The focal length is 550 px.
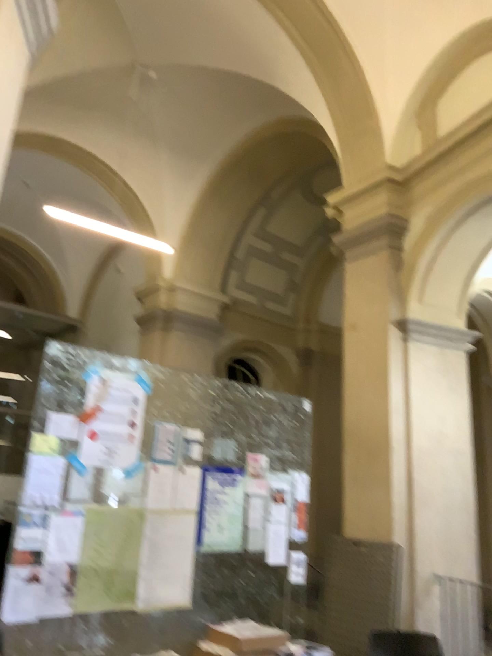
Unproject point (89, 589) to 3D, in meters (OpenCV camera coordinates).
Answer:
(-0.97, 1.63, 3.40)

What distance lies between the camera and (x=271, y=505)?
14.8 feet

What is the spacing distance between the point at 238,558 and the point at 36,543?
5.22 feet

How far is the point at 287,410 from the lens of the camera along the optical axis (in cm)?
481

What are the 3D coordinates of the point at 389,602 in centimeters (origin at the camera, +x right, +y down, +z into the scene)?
(89, 172, 343)

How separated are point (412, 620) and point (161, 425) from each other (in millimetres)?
2040

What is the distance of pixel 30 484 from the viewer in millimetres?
3305

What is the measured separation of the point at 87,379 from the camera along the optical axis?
363cm

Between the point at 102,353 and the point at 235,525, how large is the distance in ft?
5.52

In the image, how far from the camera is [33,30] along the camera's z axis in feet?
11.4

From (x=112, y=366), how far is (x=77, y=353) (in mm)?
268

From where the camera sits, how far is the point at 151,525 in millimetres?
3754

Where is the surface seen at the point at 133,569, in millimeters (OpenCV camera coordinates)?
(-746, 1591, 3600)

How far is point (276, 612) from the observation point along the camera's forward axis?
414cm

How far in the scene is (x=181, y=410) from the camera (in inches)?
162

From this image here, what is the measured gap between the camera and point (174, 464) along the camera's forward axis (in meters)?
3.98
